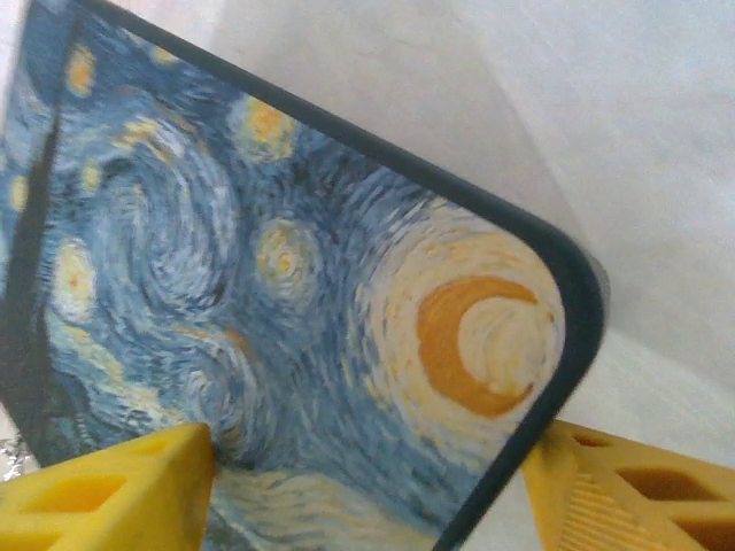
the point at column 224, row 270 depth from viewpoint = 9.0 centimetres
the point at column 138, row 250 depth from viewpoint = 10.2 centimetres
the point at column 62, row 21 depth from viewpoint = 11.2 centimetres
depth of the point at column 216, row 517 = 9.5 centimetres
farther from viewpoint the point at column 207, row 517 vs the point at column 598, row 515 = The point at column 207, row 517
